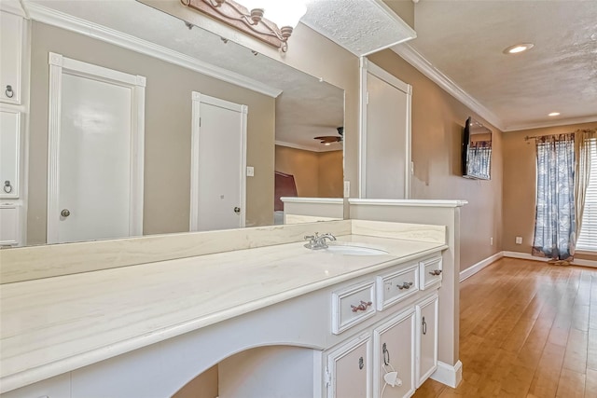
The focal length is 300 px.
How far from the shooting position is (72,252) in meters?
0.93

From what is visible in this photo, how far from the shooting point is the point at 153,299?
0.74 metres

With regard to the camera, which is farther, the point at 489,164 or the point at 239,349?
the point at 489,164

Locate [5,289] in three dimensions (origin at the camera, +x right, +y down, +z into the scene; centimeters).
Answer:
(-76, 24, 78)

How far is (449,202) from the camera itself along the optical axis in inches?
66.5

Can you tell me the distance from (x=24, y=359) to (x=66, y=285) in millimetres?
397

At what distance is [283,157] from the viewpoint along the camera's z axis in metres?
1.63

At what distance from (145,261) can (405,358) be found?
1.21 m

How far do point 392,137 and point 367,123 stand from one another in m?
0.41

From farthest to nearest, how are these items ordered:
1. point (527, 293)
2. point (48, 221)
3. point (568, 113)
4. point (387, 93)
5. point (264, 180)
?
point (568, 113) → point (527, 293) → point (387, 93) → point (264, 180) → point (48, 221)

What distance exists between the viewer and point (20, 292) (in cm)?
77

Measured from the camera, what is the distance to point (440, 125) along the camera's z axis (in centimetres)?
334

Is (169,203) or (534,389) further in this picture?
(534,389)

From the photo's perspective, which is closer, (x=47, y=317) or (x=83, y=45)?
(x=47, y=317)

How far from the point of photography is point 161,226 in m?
1.14

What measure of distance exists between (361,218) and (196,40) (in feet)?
4.64

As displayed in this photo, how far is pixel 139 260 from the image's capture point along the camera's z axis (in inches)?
41.8

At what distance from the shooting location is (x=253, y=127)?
1472mm

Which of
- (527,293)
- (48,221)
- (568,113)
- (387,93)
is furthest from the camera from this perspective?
(568,113)

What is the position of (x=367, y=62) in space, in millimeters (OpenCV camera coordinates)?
(499, -991, 2188)

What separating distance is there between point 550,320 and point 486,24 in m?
2.51

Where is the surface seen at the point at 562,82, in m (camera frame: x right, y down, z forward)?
(2.84, -1.26, 3.24)

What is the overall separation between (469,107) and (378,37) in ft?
9.25
